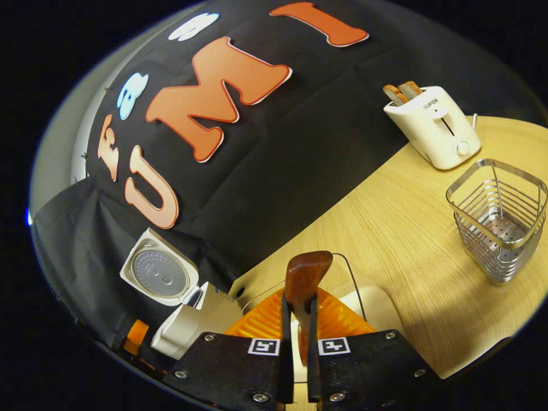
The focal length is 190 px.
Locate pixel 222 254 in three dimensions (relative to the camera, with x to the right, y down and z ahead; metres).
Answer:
(-0.204, 0.214, 0.667)

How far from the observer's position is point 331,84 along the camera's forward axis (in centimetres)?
32.9

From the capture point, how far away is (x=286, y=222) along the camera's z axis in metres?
0.57

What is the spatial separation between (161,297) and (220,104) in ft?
2.17

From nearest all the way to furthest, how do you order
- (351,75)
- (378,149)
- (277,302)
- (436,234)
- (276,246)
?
1. (277,302)
2. (436,234)
3. (351,75)
4. (378,149)
5. (276,246)

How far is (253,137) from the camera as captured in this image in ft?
1.38

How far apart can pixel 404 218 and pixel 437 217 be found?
0.230 feet

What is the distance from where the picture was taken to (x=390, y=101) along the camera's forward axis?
32.7 cm

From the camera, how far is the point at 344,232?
1.294 feet

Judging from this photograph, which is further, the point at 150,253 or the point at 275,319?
the point at 150,253

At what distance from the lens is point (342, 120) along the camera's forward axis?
1.247 feet

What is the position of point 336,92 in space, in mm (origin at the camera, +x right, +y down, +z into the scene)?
(137, -308, 339)

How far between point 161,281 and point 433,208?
71.4cm

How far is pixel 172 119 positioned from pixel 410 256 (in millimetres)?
630

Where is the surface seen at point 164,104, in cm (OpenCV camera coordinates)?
(-32.5, -32.4, 37.4)

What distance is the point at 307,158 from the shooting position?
1.466ft

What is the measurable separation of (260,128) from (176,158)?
0.27 metres

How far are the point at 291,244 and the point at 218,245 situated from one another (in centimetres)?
27.2

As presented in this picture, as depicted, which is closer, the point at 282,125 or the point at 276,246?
the point at 282,125

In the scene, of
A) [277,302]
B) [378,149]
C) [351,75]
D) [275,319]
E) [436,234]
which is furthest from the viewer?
[378,149]

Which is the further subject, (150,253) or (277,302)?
(150,253)

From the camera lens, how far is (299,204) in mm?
532

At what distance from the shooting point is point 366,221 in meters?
0.35
